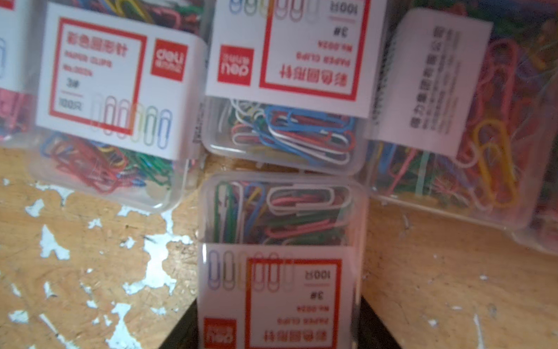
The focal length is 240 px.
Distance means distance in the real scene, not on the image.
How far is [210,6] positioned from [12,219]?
0.407ft

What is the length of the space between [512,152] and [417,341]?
78 millimetres

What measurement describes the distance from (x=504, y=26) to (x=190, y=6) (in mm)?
91

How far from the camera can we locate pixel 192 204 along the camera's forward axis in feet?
0.329

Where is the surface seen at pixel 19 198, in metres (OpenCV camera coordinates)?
(-0.115, 0.010, 0.105)

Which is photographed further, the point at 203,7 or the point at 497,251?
the point at 497,251

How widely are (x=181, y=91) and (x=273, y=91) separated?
27 mm

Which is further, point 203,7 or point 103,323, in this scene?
point 103,323

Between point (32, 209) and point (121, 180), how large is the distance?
0.066 m

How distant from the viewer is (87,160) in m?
0.076

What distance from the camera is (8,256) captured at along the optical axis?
0.108 meters

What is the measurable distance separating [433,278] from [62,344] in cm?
16.6

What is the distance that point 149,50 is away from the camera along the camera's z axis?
0.070 metres

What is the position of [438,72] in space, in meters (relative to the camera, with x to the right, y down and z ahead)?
(0.045, -0.027, 0.065)

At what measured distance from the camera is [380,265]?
9.7 centimetres

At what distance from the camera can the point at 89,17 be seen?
0.069 meters

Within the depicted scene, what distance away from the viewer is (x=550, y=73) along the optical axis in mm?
65

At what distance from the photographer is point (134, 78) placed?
7.1cm

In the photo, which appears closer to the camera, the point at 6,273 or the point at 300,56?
the point at 300,56

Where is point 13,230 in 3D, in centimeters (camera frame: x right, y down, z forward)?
(-11.9, 2.3, 10.7)

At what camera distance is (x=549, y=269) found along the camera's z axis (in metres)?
0.093
